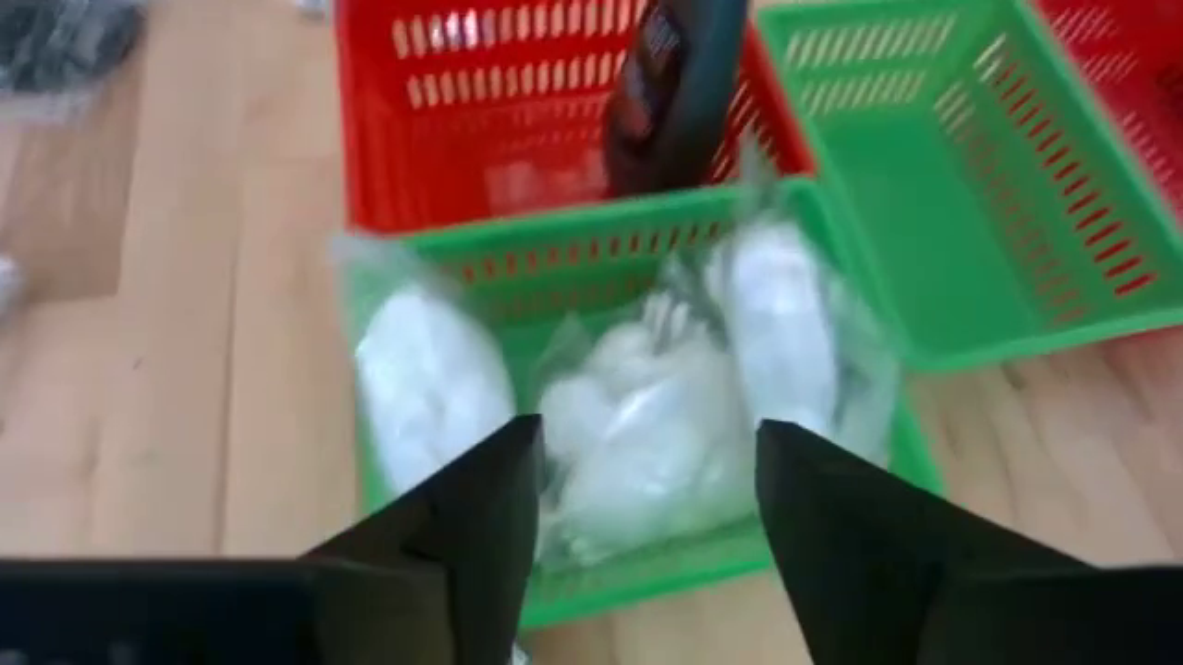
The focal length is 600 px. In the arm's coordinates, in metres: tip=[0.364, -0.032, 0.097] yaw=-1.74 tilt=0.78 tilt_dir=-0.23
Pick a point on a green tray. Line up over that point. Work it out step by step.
Green tray: at (1008, 239)
Going straight down, the gripper lands at: (617, 494)
Offset right in the picture ≈ 0.172 m
Offset up in the picture ≈ 0.113 m
Picture right, in the arm's axes = (cos(yaw), sin(yaw)) = (cos(-1.74), sin(-1.74)) = (-0.168, -0.986)
Picture up, in the arm's axes = (-sin(yaw), cos(yaw)) = (0.986, -0.168)
Move = offset right × picture right + offset up × picture up = 0.172 × (-0.168, -0.986) + 0.113 × (0.986, -0.168) = (0.083, -0.189) m
Goal = tip + move = (0.364, -0.032) + (0.083, -0.189) = (0.447, -0.221) m
Length of the move = √(0.083² + (-0.189)²) = 0.206 m
Lined up before the move (within 0.02 m)? 0.206 ≥ 0.02, so no
